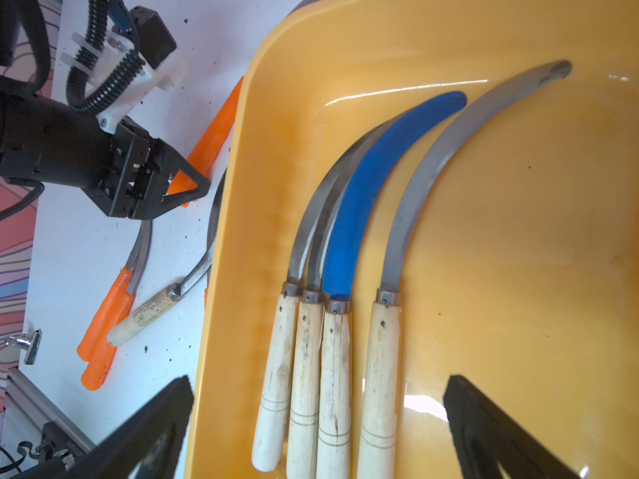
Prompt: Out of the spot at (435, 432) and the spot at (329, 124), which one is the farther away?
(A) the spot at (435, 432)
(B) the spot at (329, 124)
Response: B

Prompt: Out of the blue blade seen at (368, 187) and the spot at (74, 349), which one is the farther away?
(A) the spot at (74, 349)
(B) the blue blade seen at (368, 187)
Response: A

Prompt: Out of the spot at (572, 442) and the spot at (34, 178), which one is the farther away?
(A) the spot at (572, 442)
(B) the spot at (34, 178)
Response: B

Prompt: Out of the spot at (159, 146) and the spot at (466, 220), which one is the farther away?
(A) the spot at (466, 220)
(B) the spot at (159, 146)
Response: B

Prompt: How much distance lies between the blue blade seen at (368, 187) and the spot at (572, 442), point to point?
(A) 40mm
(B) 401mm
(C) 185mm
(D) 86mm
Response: C

